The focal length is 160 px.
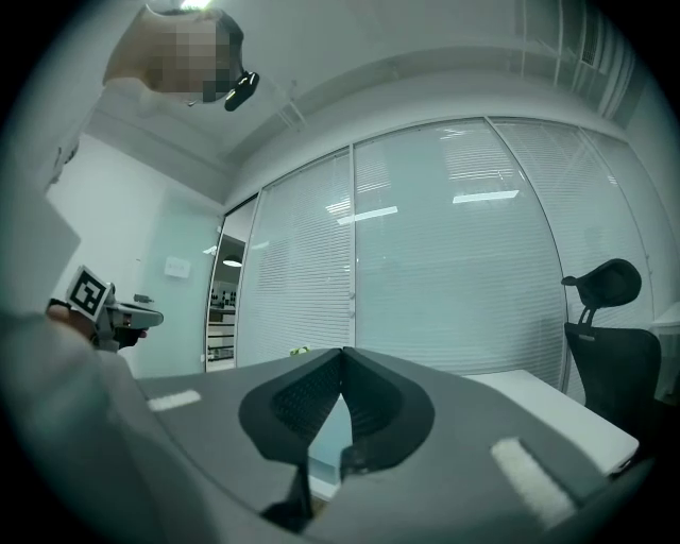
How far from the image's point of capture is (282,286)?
3.548 feet

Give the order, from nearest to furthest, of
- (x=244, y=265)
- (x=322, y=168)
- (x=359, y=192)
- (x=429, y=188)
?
(x=429, y=188) → (x=359, y=192) → (x=322, y=168) → (x=244, y=265)

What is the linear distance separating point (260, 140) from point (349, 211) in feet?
6.81

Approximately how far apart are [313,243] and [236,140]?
7.367ft

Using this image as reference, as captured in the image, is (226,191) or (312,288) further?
(226,191)

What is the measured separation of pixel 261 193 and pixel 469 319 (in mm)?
1977

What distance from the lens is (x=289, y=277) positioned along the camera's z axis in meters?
1.07

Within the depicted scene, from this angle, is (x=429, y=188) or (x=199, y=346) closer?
(x=429, y=188)

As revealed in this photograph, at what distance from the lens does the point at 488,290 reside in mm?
547

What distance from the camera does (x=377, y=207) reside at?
875mm

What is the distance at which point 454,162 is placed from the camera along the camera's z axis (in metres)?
0.71

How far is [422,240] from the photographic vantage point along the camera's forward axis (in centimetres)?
72.6

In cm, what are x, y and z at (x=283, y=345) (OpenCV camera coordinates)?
(-38.2, 50.2, 96.5)

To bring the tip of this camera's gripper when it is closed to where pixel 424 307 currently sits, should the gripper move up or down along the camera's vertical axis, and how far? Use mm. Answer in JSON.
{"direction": "down", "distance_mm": 118}

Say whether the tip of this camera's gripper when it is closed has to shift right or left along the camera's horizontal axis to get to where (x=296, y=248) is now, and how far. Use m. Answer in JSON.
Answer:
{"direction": "left", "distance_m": 0.304}

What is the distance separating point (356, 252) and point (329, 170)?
2.469ft

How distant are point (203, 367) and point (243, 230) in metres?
2.06

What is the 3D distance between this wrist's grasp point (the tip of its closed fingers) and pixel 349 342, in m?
0.74

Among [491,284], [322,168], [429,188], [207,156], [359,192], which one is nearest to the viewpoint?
[491,284]

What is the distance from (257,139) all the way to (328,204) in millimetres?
1907

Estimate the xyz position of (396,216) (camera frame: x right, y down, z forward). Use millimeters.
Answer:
(297, -286, 812)

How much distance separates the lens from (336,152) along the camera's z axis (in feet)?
3.74

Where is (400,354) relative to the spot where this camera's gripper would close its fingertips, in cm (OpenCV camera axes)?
(27.8, 33.9, 56.2)

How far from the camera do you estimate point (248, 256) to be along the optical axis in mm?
1374

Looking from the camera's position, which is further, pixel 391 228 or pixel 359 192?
pixel 359 192

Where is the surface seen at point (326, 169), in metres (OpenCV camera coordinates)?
(-0.117, -0.802, 1.163)

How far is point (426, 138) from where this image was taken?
0.81 m
